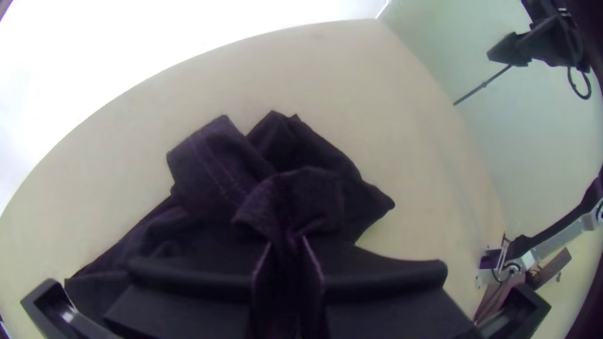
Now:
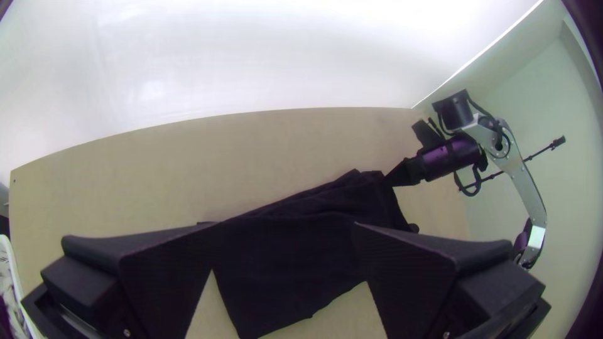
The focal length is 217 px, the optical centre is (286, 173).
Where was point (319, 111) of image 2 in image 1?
[209, 55]
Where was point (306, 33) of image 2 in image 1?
out of view
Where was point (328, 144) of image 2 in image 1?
[227, 93]
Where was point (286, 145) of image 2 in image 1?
[159, 121]
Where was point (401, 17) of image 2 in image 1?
out of view
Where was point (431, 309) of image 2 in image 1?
on the gripper
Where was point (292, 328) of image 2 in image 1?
out of view
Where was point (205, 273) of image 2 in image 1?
on the gripper
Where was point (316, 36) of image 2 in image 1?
out of view
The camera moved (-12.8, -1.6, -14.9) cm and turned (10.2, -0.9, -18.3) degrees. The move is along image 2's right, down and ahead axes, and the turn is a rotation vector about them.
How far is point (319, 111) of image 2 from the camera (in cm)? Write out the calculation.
Same point in image 1: (209, 55)
Lens distortion: too large to triangulate
Estimated depth: about 45.0 cm
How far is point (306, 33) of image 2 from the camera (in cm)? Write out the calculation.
Same point in image 1: out of view, so can't triangulate
Estimated depth: about 37.3 cm
